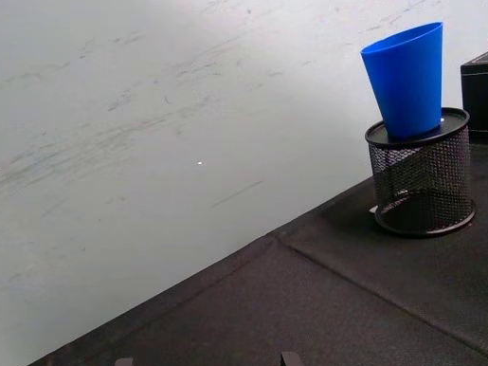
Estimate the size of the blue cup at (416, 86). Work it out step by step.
Actual size ≈ 9.3 cm
Edge pixels: (399, 33), (431, 129)
Size in the image = sqrt((431 - 399)^2 + (129 - 33)^2) = 101 px
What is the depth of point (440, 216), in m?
0.343
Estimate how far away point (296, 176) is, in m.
0.777
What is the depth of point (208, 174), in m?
0.715
